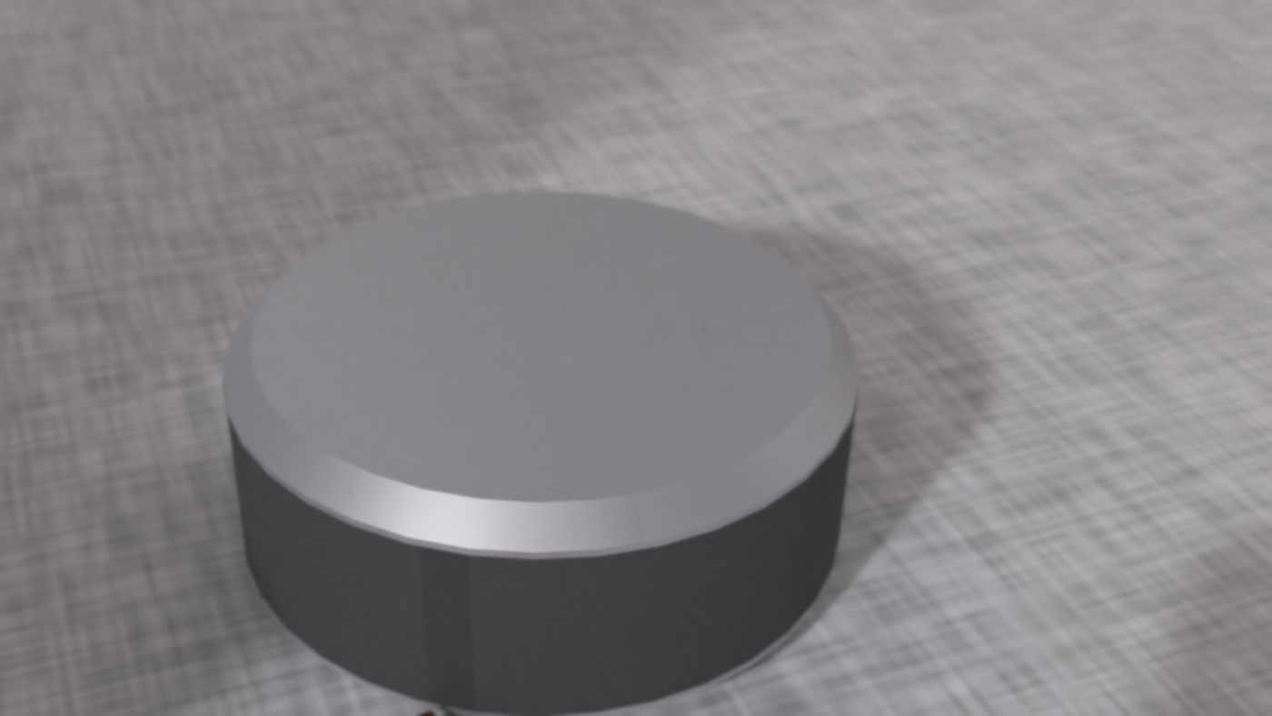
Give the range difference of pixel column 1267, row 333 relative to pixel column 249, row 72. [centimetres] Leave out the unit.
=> -8.2
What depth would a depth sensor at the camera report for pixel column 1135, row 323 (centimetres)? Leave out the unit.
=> 28.9
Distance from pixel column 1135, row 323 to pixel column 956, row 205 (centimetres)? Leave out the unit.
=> 5.0
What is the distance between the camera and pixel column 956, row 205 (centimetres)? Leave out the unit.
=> 32.5
